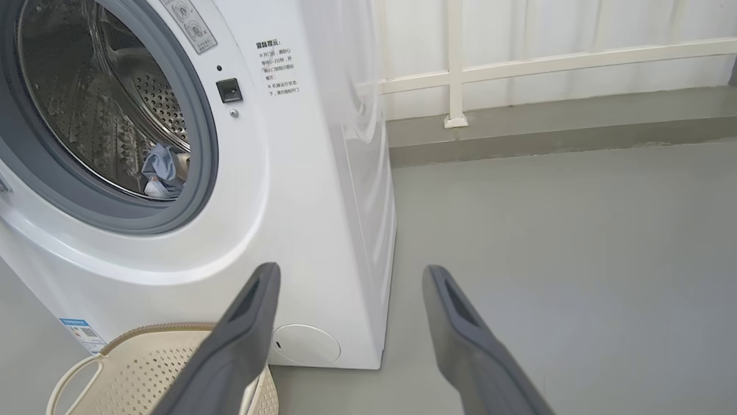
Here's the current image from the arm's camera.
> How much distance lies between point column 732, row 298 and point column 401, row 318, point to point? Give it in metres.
The 3D distance between point column 732, row 298 and point column 401, row 318 comes to 0.475 m.
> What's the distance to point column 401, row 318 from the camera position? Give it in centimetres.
The distance from the camera to point column 401, row 318 is 60.0 cm.
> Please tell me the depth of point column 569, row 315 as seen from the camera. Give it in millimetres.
From the lens, point column 569, row 315 is about 555 mm away.
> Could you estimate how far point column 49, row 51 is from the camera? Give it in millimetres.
Point column 49, row 51 sits 436 mm from the camera.
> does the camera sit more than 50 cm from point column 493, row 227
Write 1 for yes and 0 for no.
1
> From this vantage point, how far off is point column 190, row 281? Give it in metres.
Point column 190, row 281 has a depth from the camera of 0.455 m.
